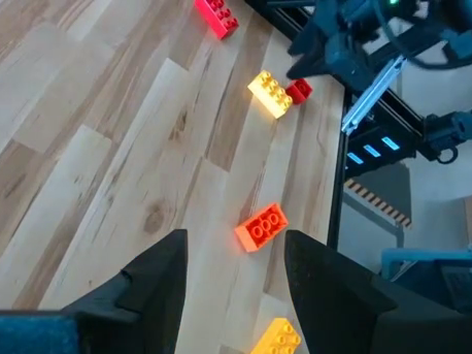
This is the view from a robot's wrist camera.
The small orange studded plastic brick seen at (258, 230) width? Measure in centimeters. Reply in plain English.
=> Probably around 3.4 cm.
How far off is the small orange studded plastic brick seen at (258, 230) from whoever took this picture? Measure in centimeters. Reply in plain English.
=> Roughly 39.2 cm.
